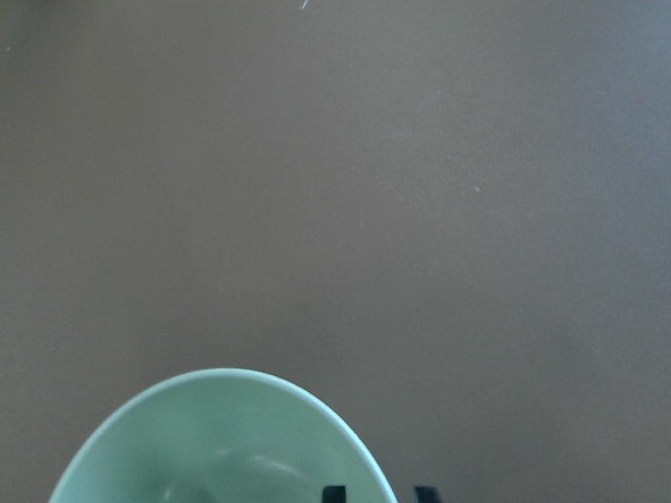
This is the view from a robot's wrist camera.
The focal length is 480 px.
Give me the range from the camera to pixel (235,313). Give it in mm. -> Around 245 millimetres
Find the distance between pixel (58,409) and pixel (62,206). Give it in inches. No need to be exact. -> Around 5 inches
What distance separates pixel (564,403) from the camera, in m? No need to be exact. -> Around 0.19 metres
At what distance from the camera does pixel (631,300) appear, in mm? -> Around 198 millimetres
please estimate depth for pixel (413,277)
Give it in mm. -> Around 228 millimetres
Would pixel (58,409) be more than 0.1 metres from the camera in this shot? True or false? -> True
